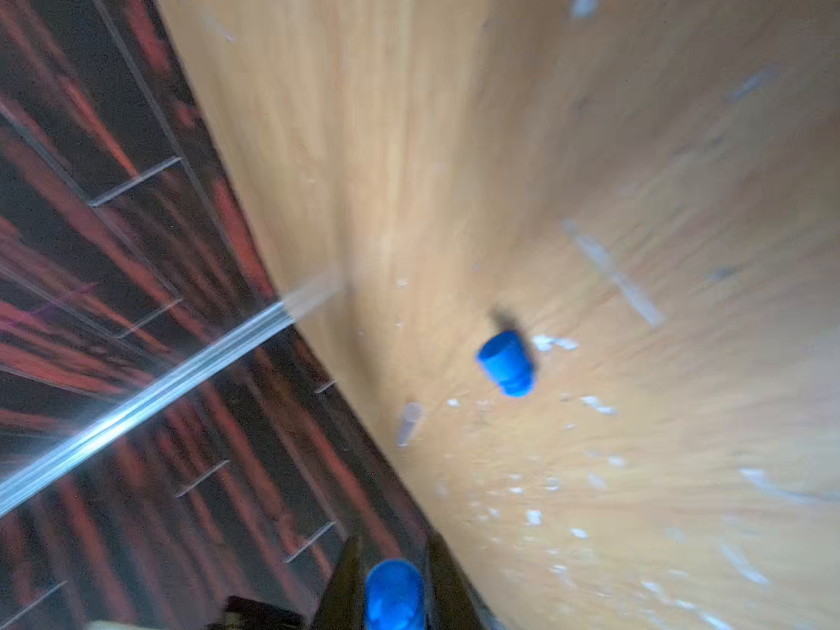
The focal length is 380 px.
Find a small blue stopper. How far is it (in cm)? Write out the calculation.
Pixel: (502, 356)
Edge pixels: (493, 337), (522, 395)
Size in the image = √((522 − 493)² + (395 − 337)²) = 65 px
Real size ≈ 2.2 cm
Depth = focal length × real size / size in the image = 380 × 2.2 / 65 = 12.9 cm
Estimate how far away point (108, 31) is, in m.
0.337
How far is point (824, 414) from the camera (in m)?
0.068
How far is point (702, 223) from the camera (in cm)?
6.7
